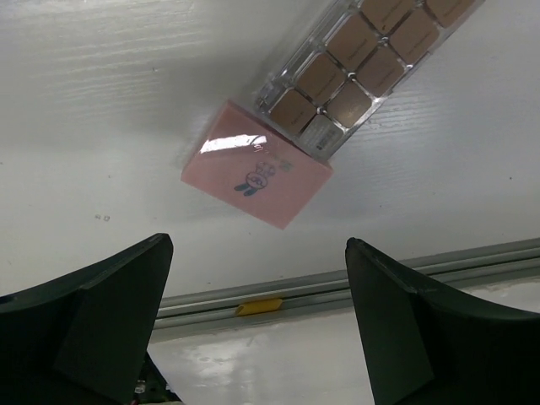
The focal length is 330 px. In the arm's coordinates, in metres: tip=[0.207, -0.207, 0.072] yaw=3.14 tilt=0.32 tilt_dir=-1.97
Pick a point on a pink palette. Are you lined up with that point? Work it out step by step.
Pink palette: pixel (261, 173)
Going straight down, the gripper lands at: (248, 184)
Error right in the image: about 0.008 m
Error up in the image: about 0.007 m
Image right, in the arm's axes = (cos(yaw), sin(yaw)) = (cos(3.14), sin(3.14)) = (-1.000, 0.002)
Image up, in the arm's axes = (-sin(yaw), cos(yaw)) = (-0.002, -1.000)
Move = error right * image right + error up * image up = 0.008 * (-1.000, 0.002) + 0.007 * (-0.002, -1.000) = (-0.008, -0.007) m
Target = tip + move = (0.207, -0.207) + (-0.008, -0.007) = (0.199, -0.214) m
Distance to move = sqrt((-0.008)^2 + (-0.007)^2) = 0.011 m
Lined up (within 0.02 m)? 0.011 < 0.02, so yes
